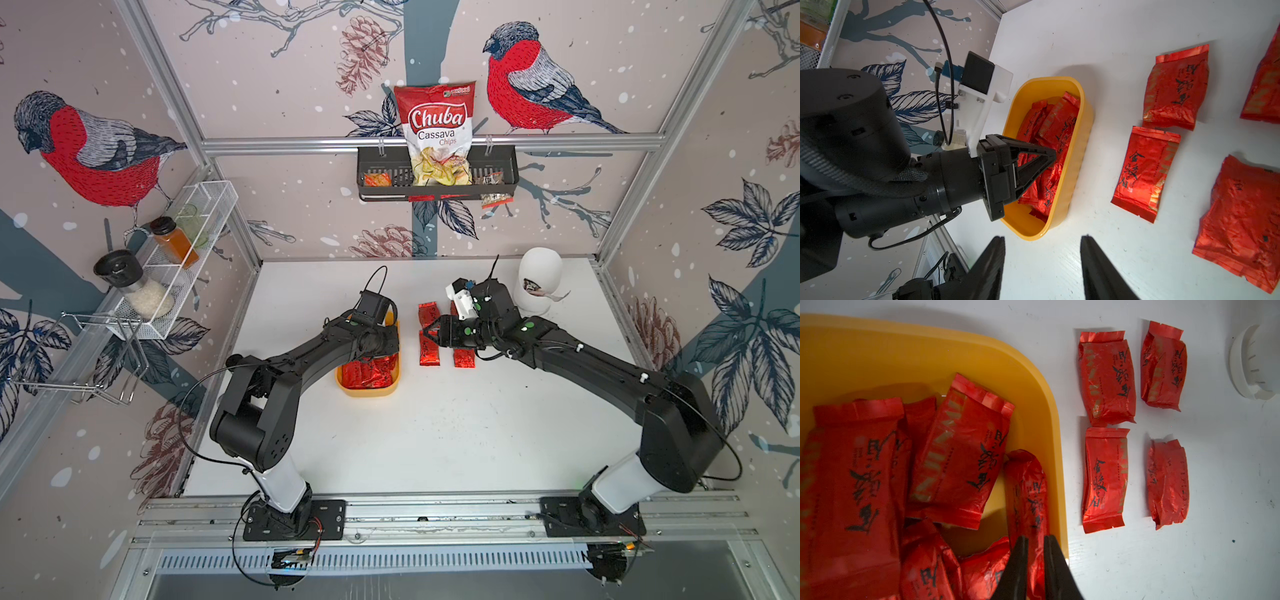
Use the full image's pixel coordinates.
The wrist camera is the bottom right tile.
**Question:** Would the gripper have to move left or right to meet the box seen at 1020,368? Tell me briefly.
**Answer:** The box seen at 1020,368 lies to the gripper's left.

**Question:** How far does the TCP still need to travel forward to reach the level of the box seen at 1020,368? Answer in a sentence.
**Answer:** For the fingertips to be even with the box seen at 1020,368, the arm must advance 5 centimetres.

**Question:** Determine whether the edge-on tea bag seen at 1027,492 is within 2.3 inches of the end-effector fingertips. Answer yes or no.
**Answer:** yes

